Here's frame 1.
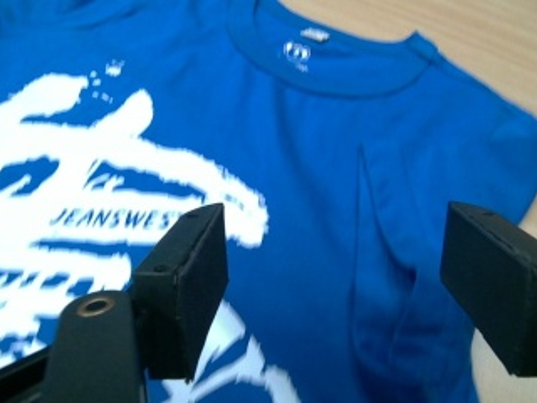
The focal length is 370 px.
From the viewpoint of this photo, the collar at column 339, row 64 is 21 cm away.
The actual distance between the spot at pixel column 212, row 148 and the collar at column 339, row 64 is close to 9 cm.
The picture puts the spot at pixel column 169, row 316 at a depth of 6 cm.
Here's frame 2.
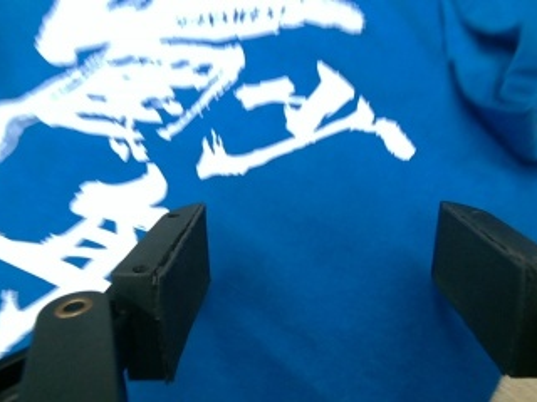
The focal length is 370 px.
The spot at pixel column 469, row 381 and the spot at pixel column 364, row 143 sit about 7 cm from each other.
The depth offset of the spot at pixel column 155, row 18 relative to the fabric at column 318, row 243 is 7 cm.
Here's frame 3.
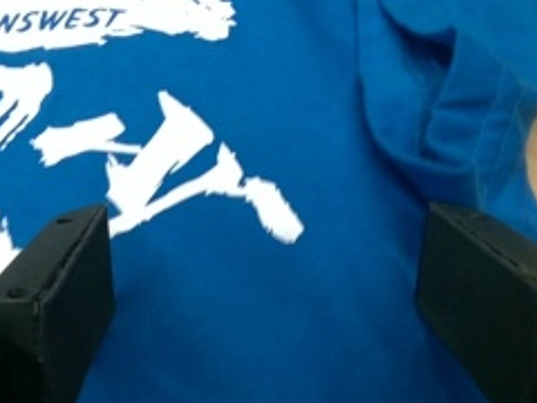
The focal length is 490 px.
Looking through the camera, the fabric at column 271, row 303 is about 9 cm away.
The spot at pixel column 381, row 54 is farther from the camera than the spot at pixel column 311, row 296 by 4 cm.
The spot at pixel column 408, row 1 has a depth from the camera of 15 cm.
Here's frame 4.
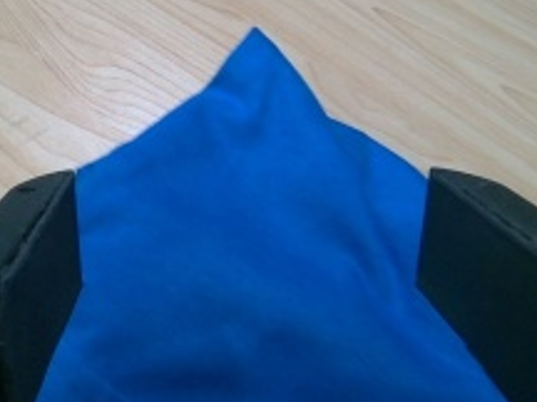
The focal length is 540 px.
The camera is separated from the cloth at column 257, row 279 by 19 cm.
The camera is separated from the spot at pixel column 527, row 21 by 30 cm.
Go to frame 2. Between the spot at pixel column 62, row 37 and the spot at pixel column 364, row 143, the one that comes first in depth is the spot at pixel column 364, row 143.
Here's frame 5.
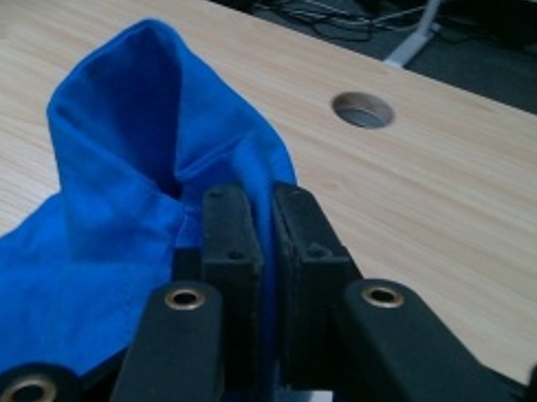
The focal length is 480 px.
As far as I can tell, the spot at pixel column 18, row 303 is 21 cm from the camera.
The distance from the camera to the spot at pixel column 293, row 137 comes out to 35 cm.
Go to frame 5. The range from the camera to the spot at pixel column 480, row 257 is 30 cm.
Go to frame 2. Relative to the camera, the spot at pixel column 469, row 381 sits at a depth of 8 cm.
